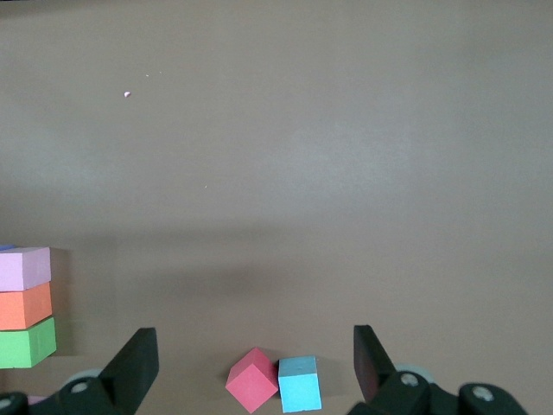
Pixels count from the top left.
Input: After trading the spots of the orange block at column 23, row 309 and the pink block at column 252, row 382, which way would the orange block at column 23, row 309 have moved in the picture, left or right?
Output: right
Input: If the orange block at column 23, row 309 drifted to the left in the image, would it gain clearance from the pink block at column 252, row 382?
Output: yes
